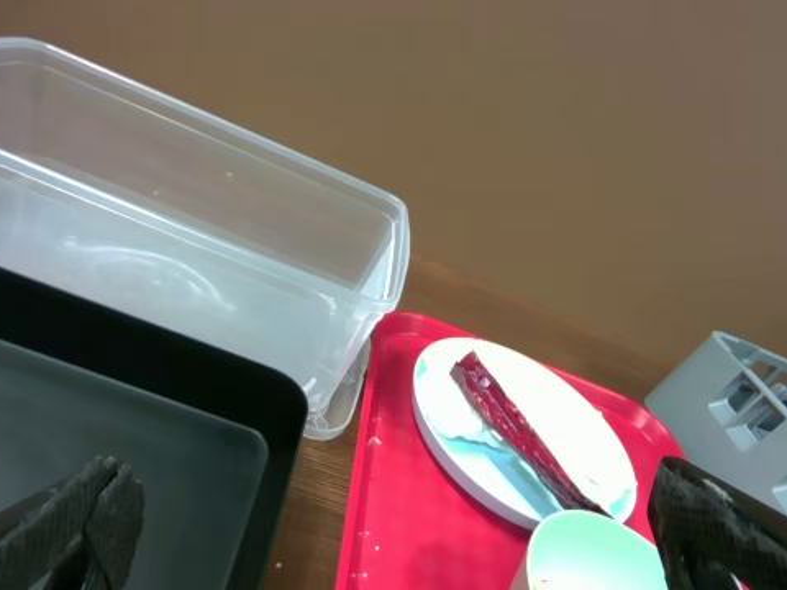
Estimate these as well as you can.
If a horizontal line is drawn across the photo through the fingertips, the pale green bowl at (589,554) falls below it.
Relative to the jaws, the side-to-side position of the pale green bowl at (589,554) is 11.2 centimetres right.
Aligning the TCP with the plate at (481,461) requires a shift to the right.
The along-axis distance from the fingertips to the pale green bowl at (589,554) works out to 13.8 centimetres.
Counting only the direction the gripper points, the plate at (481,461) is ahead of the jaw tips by 19.7 centimetres.
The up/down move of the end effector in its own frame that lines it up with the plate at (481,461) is 18.0 centimetres down.
